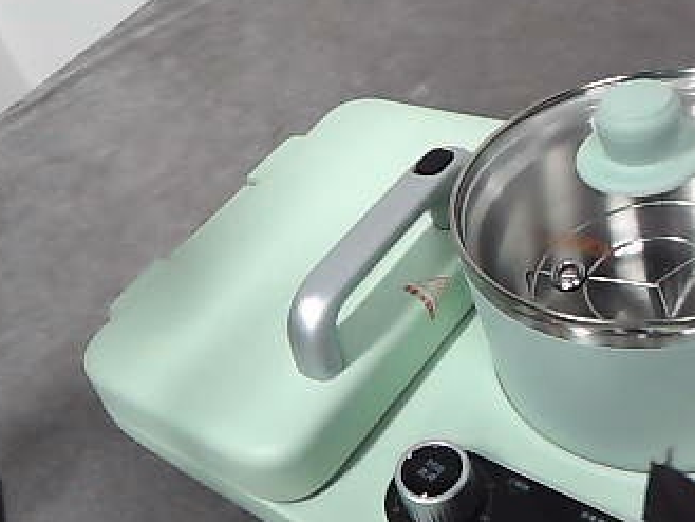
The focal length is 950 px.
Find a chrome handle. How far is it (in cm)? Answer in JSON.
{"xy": [421, 191], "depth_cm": 45.6}
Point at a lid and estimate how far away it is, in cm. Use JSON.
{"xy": [660, 206], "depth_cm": 37.9}
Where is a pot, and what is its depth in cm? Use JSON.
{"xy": [598, 191], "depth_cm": 40.1}
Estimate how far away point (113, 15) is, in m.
1.370
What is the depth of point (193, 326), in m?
0.496
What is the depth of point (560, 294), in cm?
38.7
